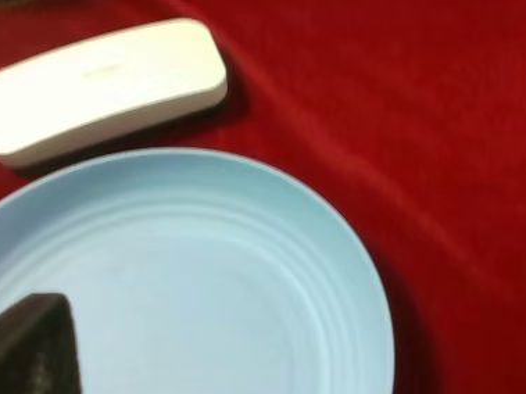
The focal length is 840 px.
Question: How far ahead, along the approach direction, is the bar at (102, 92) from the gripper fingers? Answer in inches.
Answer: 12.9

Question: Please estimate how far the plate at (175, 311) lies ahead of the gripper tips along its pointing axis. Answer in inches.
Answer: 9.4

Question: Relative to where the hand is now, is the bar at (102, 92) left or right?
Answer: left

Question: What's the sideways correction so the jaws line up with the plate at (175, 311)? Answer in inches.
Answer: left 3.5

